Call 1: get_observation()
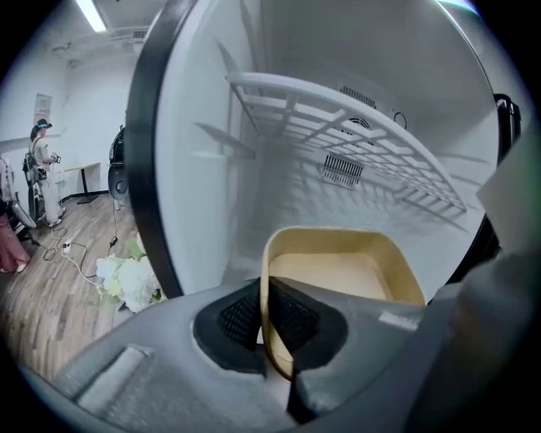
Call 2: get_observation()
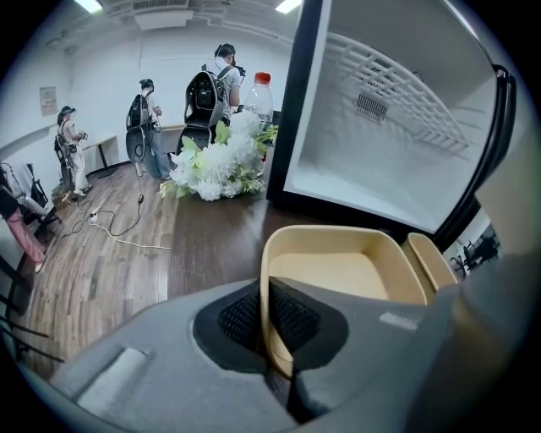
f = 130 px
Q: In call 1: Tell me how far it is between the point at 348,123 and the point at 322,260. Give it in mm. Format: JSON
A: {"answer_mm": 141}
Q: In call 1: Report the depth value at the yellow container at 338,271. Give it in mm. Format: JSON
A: {"answer_mm": 136}
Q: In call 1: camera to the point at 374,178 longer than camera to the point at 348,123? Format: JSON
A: {"answer": true}
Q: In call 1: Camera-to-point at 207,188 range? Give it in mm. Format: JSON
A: {"answer_mm": 67}
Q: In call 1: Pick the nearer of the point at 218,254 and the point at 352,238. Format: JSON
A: {"answer": "point at 218,254"}
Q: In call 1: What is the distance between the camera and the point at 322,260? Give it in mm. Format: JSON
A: {"answer_mm": 142}
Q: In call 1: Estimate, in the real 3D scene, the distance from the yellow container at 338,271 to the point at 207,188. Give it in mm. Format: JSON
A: {"answer_mm": 162}
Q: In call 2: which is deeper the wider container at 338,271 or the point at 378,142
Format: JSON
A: {"answer": "point at 378,142"}
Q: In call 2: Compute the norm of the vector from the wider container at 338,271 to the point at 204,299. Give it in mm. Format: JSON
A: {"answer_mm": 144}
